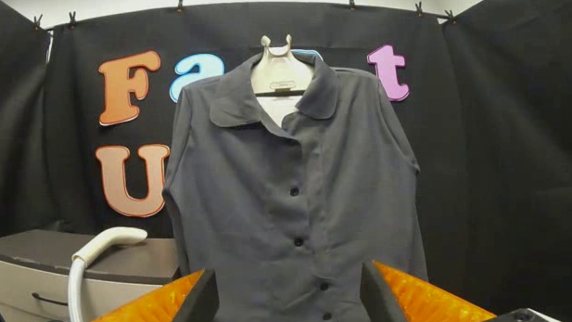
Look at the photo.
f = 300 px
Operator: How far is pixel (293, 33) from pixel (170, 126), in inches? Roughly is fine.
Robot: Roughly 28 inches.
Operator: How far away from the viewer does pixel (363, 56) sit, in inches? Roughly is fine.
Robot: Roughly 49 inches.
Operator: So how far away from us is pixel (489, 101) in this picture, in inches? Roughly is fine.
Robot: Roughly 46 inches.
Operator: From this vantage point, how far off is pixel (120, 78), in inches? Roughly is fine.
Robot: Roughly 46 inches.
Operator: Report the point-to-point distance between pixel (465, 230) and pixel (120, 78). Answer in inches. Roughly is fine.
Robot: Roughly 71 inches.
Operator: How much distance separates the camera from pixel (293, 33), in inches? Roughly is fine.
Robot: Roughly 49 inches.
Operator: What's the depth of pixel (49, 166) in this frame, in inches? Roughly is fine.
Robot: Roughly 43 inches.
